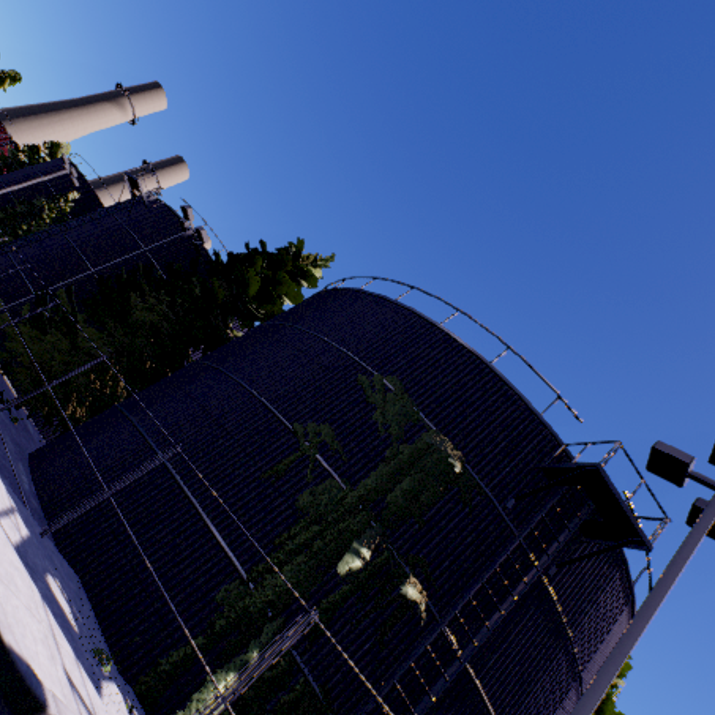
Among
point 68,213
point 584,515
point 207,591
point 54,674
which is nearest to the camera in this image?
point 54,674

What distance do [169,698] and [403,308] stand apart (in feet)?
40.5

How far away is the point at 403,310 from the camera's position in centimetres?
1757

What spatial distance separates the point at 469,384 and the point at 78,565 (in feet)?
36.7

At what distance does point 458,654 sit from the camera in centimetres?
1227

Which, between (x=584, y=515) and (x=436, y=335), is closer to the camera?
(x=584, y=515)

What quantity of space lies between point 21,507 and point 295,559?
19.1 ft

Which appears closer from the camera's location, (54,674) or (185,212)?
(54,674)

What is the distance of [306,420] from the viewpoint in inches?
559

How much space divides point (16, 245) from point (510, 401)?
2859cm

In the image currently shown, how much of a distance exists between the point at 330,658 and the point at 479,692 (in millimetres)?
3937

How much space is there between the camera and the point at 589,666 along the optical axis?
15626 millimetres

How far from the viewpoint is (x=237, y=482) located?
12.8m

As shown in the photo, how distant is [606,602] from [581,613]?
1273 mm

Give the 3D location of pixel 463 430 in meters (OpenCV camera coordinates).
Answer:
(2.93, 1.98, 14.71)

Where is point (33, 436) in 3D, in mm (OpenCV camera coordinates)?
(-13581, 3246, 20641)

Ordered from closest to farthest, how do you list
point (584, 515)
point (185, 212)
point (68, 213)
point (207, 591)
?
point (207, 591) < point (584, 515) < point (185, 212) < point (68, 213)

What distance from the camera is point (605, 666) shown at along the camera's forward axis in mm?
7717

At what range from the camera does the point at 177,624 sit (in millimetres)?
10892

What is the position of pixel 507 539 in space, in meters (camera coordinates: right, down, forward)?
(3.86, 4.67, 13.95)

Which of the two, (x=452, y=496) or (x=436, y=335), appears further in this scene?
(x=436, y=335)

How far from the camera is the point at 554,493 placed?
14962 millimetres

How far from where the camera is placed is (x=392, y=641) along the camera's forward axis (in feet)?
39.5
